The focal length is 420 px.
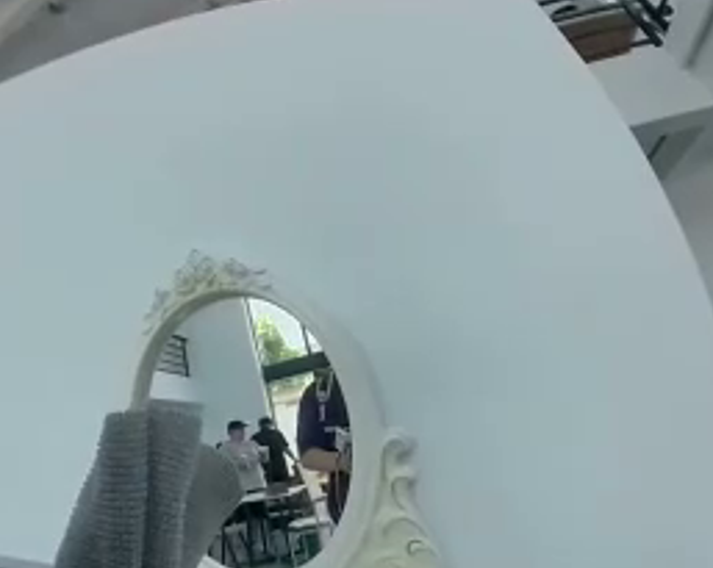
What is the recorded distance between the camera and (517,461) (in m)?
0.670

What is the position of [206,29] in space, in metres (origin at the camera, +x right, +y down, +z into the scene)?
(-0.357, -0.722, 1.039)

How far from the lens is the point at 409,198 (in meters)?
0.817

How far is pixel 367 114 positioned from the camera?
34.63 inches

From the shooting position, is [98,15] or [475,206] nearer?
[475,206]

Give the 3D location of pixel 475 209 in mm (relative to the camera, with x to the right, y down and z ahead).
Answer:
(217, -135, 797)

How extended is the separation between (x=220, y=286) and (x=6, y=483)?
83.5cm

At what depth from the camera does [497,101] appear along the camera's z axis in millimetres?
857

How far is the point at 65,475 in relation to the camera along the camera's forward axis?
2.443 ft

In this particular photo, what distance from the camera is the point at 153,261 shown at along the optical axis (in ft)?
2.814

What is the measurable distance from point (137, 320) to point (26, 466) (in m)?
0.533

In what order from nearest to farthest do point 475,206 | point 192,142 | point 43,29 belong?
point 475,206
point 192,142
point 43,29

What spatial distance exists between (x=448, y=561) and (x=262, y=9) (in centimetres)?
130.2

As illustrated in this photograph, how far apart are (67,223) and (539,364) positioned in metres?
1.129

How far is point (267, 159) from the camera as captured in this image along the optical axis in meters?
0.882

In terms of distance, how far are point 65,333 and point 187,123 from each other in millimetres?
617

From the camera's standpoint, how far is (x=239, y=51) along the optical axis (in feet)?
3.247

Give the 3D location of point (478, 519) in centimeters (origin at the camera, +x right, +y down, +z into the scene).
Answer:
(22.3, 37.2, 64.8)

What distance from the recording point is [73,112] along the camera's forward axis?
1.057 metres

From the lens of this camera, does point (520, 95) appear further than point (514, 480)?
Yes

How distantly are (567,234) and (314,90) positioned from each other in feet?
1.900

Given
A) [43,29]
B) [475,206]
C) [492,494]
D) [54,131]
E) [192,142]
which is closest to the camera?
[492,494]

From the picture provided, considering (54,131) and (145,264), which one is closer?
(145,264)
